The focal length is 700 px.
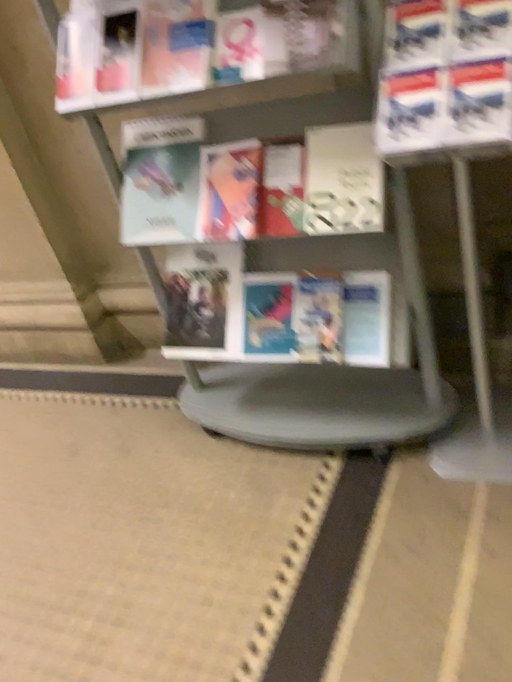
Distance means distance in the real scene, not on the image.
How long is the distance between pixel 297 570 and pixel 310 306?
1.90 feet

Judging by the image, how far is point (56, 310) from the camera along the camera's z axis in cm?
238

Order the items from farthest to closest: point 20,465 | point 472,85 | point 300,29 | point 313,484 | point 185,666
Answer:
point 20,465 → point 313,484 → point 185,666 → point 300,29 → point 472,85

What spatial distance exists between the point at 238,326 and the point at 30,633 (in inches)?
32.6

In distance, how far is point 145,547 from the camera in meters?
1.68

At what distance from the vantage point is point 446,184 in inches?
54.6

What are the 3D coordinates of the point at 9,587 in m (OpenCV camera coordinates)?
(-0.59, 0.59, 1.70)

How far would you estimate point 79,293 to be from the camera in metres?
2.34

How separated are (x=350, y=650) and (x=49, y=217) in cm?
158

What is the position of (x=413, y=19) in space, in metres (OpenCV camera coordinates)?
(0.27, -0.56, 1.19)

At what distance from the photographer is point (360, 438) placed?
66.9 inches

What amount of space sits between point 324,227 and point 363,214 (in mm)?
82

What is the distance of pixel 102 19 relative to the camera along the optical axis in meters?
1.41

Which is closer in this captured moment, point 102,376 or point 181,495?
point 181,495

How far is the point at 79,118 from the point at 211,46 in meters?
0.77

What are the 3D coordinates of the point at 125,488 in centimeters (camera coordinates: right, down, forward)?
(-35, 39, 188)

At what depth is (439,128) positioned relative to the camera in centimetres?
113

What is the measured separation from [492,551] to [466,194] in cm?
71

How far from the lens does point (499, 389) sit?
5.79 ft

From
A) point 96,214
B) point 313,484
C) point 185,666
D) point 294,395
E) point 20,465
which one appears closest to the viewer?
point 185,666

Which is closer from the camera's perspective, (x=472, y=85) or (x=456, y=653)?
(x=472, y=85)

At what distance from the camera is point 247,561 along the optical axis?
1568 millimetres

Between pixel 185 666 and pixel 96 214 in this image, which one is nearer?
pixel 185 666
